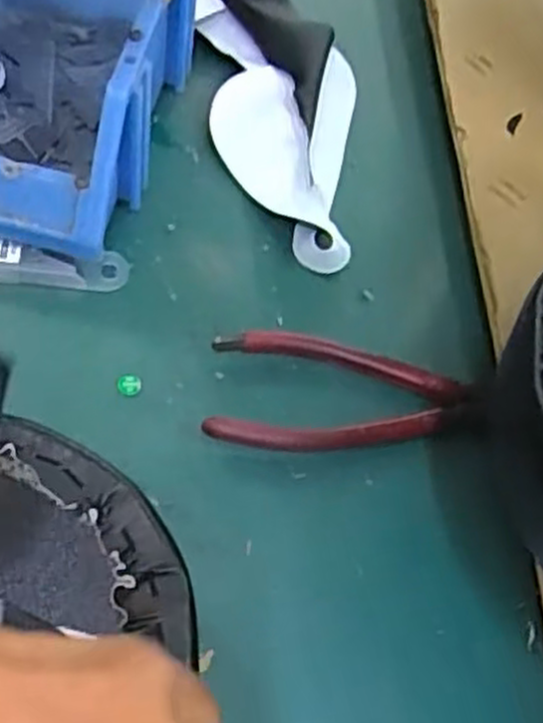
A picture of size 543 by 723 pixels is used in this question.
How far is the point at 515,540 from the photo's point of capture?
1.060 feet

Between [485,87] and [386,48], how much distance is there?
2.73 inches

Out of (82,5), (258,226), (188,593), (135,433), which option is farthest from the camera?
(82,5)

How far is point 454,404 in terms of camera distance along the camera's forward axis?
0.361m

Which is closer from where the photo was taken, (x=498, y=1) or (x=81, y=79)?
(x=81, y=79)

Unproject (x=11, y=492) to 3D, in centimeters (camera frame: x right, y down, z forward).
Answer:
(-8.8, 4.4, 26.0)

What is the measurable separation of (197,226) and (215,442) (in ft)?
0.401

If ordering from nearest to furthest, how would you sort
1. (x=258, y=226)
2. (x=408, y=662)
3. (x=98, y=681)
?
(x=98, y=681), (x=408, y=662), (x=258, y=226)

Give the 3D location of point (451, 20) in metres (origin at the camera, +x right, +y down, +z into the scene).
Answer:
(0.099, -0.188, 0.497)

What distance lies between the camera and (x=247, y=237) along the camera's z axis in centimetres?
40.8

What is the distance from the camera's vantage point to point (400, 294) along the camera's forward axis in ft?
1.309

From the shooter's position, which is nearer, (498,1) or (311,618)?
(311,618)

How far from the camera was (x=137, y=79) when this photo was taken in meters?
0.351

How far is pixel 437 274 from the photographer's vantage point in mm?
403

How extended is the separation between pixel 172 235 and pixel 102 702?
0.266 meters

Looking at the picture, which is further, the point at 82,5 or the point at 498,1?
the point at 498,1

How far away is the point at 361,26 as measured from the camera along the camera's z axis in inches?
20.28

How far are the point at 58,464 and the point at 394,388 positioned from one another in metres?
0.160

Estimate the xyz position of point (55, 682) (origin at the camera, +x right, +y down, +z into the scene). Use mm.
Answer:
(-49, 73, 171)

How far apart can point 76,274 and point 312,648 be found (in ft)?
0.649

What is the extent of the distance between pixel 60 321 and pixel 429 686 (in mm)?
222

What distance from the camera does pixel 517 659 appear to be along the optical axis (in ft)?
0.989

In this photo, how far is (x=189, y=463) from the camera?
335mm
